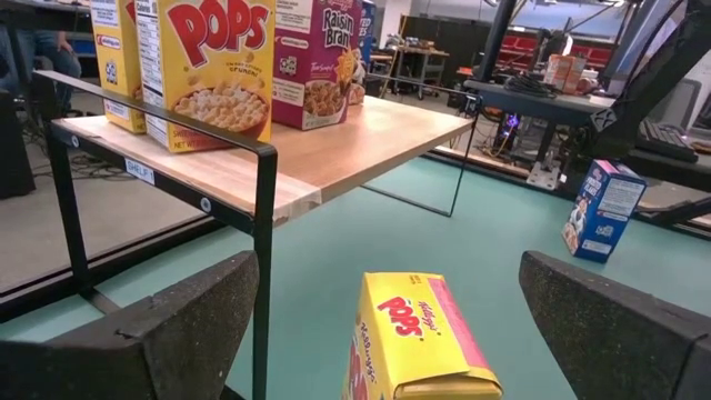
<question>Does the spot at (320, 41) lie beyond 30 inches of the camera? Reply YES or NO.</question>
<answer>NO</answer>
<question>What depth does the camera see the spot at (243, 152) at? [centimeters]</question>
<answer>24.2 centimeters</answer>
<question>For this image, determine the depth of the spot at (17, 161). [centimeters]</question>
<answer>220.8 centimeters</answer>
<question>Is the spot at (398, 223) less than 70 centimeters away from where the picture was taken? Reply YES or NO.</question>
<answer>YES</answer>
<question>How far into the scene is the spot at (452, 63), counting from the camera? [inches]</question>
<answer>178.8 inches</answer>
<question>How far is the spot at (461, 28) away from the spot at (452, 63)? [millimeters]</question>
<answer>414 millimeters</answer>
